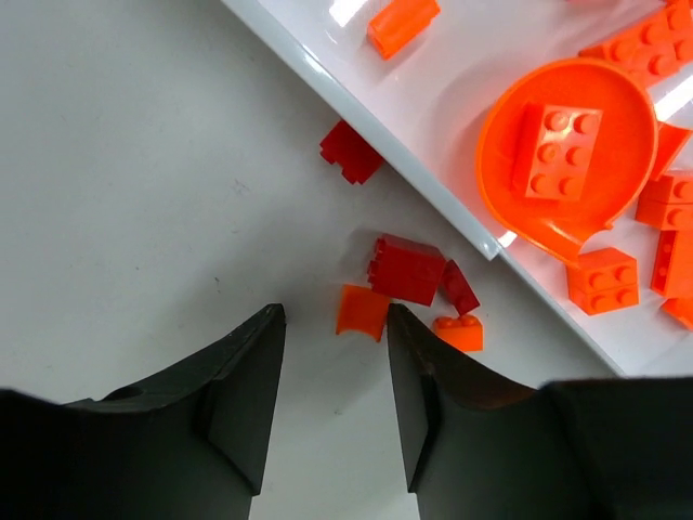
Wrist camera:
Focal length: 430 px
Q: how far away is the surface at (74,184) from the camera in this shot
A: 13.8 cm
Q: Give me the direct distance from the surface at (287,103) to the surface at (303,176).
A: 2.2 cm
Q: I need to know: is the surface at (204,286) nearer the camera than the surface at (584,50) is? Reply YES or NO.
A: NO
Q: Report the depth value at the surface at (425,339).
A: 10.5 cm
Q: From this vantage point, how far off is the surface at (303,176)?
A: 13.7 cm
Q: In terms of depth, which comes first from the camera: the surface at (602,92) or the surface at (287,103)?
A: the surface at (602,92)
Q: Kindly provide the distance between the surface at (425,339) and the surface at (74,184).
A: 12.3 cm
